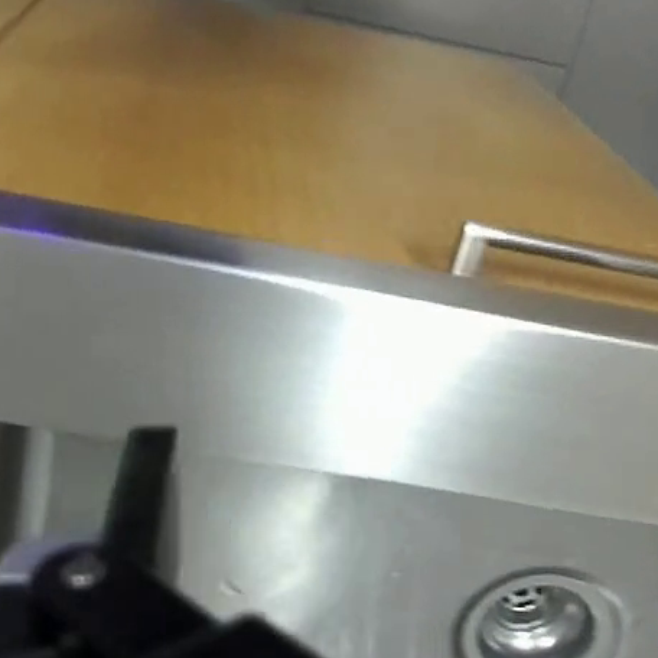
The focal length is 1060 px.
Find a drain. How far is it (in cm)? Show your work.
Position in the image: (537, 625)
Edges: (456, 633), (619, 633)
Size in the image = 619 − 456 = 163 px
Actual size ≈ 12.1 cm
Depth = focal length × actual size / size in the image = 1060 × 12.1 / 163 = 78.7 cm
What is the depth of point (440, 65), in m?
0.98
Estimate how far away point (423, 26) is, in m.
1.16
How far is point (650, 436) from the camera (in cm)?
39.3
